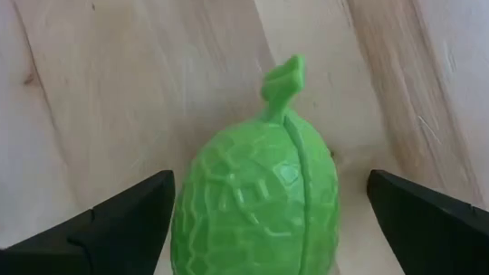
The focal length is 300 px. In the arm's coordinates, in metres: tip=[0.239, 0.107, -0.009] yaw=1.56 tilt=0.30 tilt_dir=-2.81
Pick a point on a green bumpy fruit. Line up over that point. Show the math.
Green bumpy fruit: pixel (256, 211)
Spot straight below the gripper: (281, 183)
Gap right in the picture ≈ -0.006 m
Gap up in the picture ≈ 0.000 m
Picture right, in the arm's axes = (cos(yaw), sin(yaw)) = (cos(1.56), sin(1.56)) = (0.011, 1.000)
Picture up, in the arm's axes = (-sin(yaw), cos(yaw)) = (-1.000, 0.011)
Move = gap right * picture right + gap up * picture up = -0.006 * (0.011, 1.000) + 0.000 * (-1.000, 0.011) = (0.000, -0.006) m
Target = tip + move = (0.239, 0.107) + (0.000, -0.006) = (0.239, 0.101) m
Length of the move = sqrt(0.000^2 + (-0.006)^2) = 0.006 m
Lined up before moving (within 0.02 m)? 0.006 < 0.02, so yes
